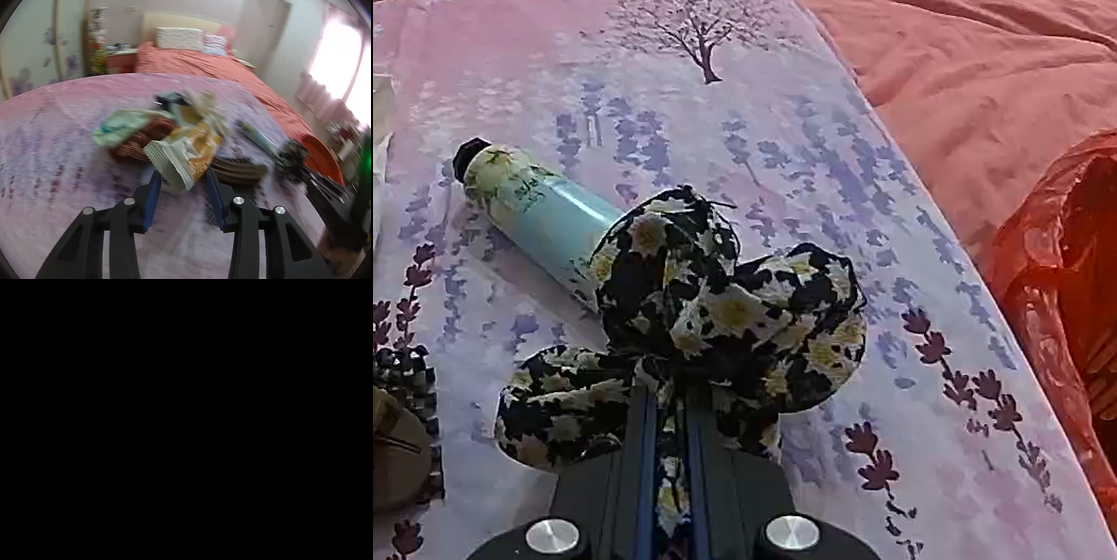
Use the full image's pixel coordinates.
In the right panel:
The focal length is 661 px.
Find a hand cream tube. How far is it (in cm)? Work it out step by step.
Position in the image: (536, 212)
Edge pixels: (513, 243), (569, 181)
Size in pixels = sqrt((569 - 513)^2 + (243 - 181)^2) = 84 px
True size: about 2.6 cm
Depth = focal length * true size / size in pixels = 661 * 2.6 / 84 = 20.5 cm
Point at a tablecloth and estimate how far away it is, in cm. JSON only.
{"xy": [782, 147], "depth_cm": 24.6}
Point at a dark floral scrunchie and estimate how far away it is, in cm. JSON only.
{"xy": [696, 318], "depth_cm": 11.6}
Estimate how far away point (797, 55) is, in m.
0.299
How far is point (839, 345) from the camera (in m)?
0.125
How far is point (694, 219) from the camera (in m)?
0.124
